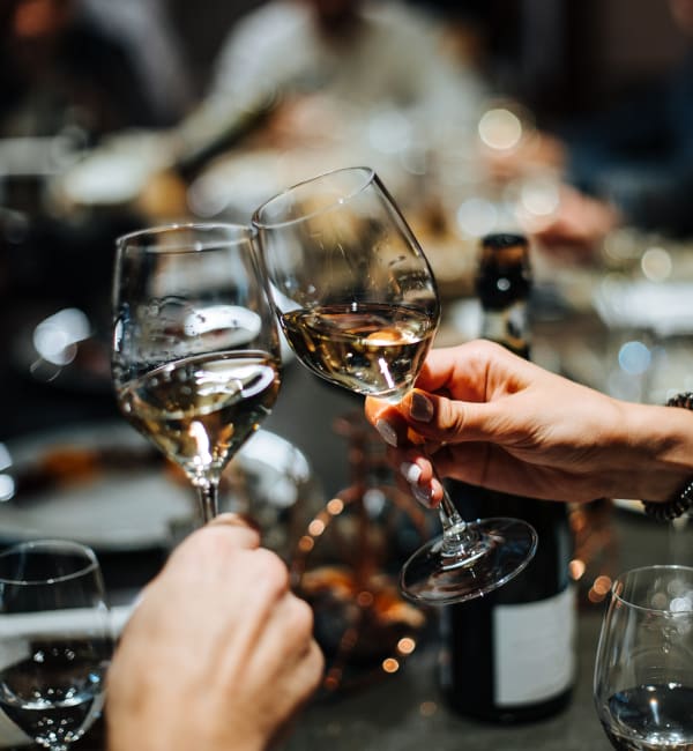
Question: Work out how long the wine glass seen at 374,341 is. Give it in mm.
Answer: approximately 218 mm

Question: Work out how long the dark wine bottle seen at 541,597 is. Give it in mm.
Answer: approximately 264 mm

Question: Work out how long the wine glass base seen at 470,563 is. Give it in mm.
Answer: approximately 74 mm

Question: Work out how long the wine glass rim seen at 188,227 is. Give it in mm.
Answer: approximately 72 mm

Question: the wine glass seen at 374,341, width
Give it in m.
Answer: approximately 0.066 m

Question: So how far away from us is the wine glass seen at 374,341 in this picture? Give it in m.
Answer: approximately 0.727 m

